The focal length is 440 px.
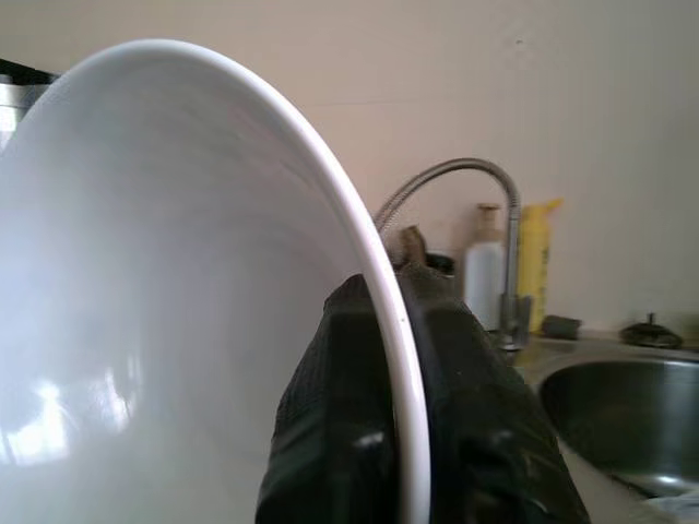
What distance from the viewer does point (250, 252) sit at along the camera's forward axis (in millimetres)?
123

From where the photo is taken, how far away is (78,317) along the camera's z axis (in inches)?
5.35

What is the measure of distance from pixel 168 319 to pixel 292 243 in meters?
0.055

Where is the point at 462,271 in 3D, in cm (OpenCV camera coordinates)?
(17.3, 2.2, 67.1)

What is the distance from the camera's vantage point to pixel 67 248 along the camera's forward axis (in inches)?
5.07

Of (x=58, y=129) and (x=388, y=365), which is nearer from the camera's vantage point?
(x=388, y=365)

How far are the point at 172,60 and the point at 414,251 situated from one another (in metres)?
0.585

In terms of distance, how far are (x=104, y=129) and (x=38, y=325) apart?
0.224 ft

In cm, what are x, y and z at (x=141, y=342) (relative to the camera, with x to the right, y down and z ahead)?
(-6.6, 2.7, 14.1)

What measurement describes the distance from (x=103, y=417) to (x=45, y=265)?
0.164 feet

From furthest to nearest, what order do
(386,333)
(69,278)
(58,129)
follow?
1. (69,278)
2. (58,129)
3. (386,333)

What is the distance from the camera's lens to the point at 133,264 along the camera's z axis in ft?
0.440

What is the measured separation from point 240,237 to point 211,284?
20 mm

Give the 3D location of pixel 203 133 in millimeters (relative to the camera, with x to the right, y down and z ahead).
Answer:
(-33, -28, 102)

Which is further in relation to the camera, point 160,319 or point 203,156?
point 160,319

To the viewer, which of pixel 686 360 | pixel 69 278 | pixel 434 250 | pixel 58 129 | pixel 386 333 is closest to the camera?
pixel 386 333

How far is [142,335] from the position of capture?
0.463 ft

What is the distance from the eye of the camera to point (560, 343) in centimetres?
62.2

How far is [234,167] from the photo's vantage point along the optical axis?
0.109 meters

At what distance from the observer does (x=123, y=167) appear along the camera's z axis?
0.380 feet

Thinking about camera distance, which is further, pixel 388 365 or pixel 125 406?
pixel 125 406

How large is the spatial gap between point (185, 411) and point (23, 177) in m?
0.080

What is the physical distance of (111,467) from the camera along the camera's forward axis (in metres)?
0.136
